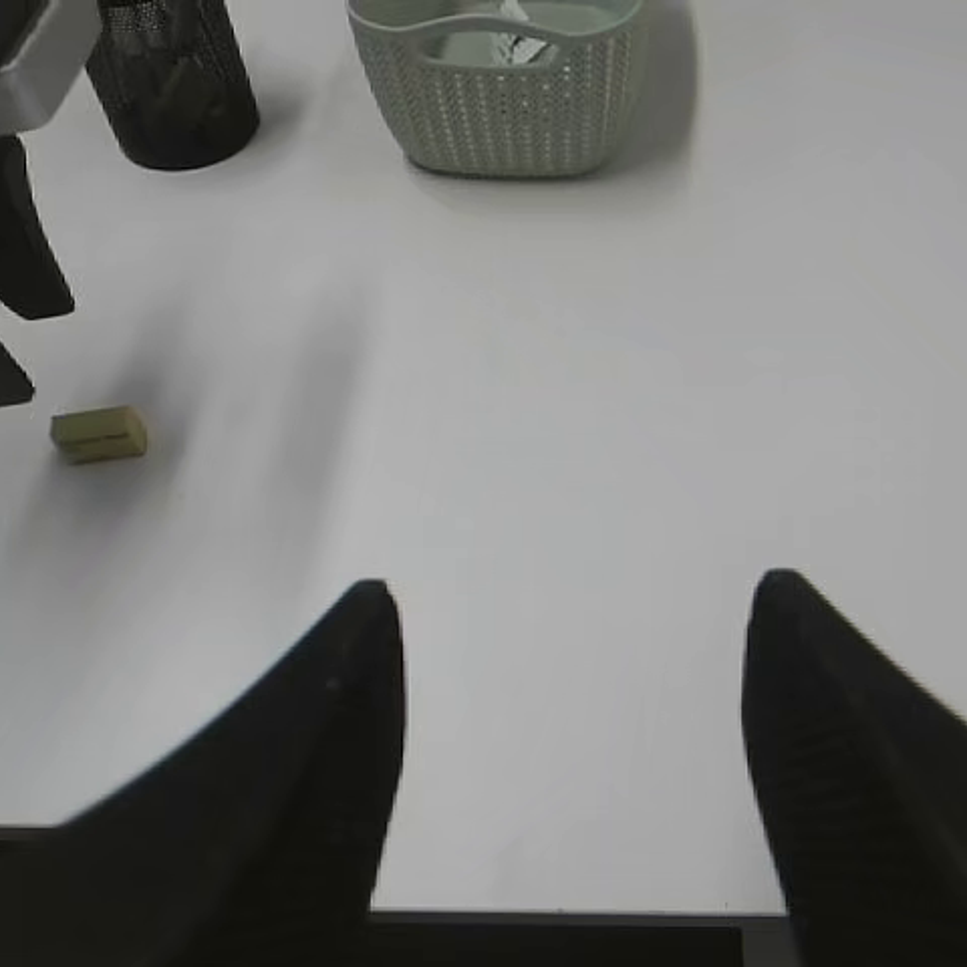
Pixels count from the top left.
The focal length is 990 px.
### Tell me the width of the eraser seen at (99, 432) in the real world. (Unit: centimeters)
The eraser seen at (99, 432) measures 2.2 centimetres across.

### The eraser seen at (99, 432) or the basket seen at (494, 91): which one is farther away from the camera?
Seen from the camera, of the eraser seen at (99, 432) and the basket seen at (494, 91) the further one is the basket.

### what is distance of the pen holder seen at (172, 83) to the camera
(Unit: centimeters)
The range from the camera to the pen holder seen at (172, 83) is 50.7 centimetres.

